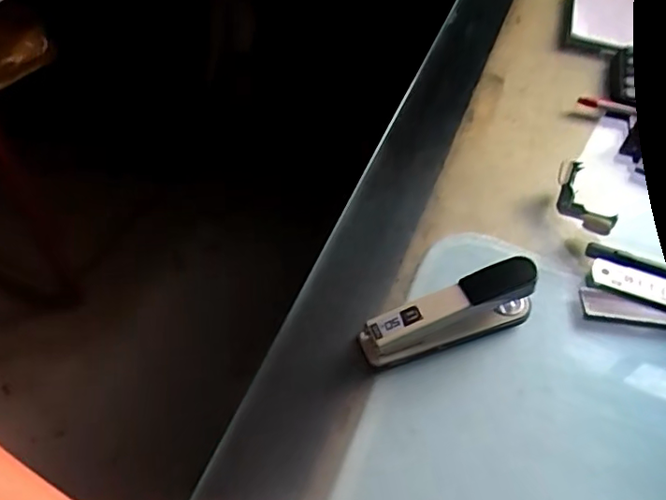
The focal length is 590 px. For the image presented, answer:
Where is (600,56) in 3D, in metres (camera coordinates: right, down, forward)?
(0.367, -0.265, 0.802)

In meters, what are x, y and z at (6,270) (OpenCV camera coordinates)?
(-0.816, 0.050, 1.461)

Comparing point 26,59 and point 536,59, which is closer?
point 536,59

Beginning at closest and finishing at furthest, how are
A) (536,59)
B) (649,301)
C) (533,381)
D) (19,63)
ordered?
(533,381) → (649,301) → (536,59) → (19,63)

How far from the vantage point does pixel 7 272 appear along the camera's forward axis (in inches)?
57.64

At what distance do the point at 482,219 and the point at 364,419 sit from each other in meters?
0.248

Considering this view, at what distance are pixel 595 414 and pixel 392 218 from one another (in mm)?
244

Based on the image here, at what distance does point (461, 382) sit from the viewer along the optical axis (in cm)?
46.9

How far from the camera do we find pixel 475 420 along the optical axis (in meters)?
0.451

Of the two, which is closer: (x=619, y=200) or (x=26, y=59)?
(x=619, y=200)

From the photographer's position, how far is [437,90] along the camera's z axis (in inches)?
28.45

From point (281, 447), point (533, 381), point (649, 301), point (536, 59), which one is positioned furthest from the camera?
point (536, 59)

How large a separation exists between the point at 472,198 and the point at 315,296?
20.5cm

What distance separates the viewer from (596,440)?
455 mm

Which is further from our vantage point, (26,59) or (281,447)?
(26,59)

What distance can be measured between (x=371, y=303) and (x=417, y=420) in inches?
4.29

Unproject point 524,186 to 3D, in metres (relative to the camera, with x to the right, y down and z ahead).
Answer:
(0.204, -0.067, 0.625)

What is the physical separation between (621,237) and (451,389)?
11.38 inches

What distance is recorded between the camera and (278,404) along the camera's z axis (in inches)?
17.73

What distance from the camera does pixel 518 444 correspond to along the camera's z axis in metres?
0.443

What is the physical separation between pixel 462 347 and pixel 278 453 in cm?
17.3

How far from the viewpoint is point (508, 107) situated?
72.0 centimetres

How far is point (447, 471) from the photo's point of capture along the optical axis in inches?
17.03
